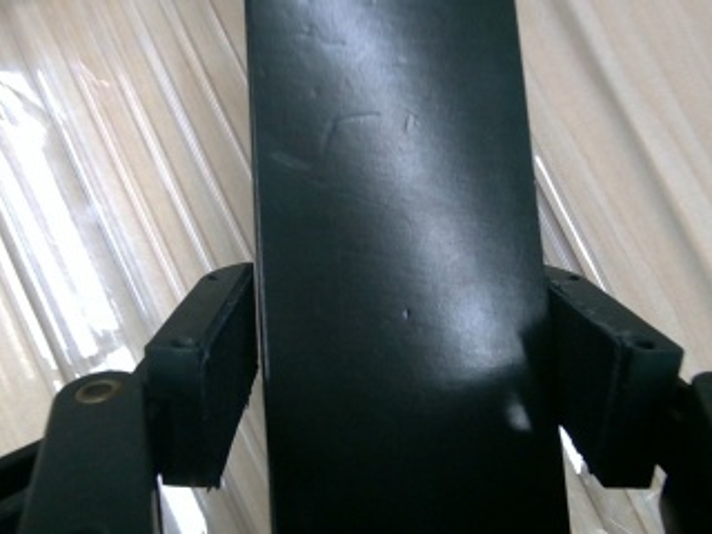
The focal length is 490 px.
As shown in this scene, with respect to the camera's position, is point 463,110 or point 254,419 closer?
point 463,110

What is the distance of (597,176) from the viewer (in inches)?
5.96

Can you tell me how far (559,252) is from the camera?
14.7cm

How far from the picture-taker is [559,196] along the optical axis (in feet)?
0.490

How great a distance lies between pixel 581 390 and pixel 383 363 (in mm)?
32

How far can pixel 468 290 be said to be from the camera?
79mm

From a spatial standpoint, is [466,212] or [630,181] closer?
[466,212]

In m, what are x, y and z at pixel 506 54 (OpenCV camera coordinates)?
(0.026, -0.037, 0.084)

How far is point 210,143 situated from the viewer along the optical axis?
139mm

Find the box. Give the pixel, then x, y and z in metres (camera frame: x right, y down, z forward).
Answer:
(388, 167), at (0.005, -0.016, 0.080)

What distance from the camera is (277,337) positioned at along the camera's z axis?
0.076 meters

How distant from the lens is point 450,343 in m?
0.078

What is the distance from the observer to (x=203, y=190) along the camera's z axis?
5.42 inches

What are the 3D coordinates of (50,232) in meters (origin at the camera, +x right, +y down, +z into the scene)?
(-0.085, -0.010, 0.133)

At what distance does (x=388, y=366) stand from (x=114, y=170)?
0.104 m

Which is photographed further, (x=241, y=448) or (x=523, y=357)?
(x=241, y=448)

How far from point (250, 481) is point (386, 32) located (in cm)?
11.5

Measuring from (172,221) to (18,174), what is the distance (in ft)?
0.148
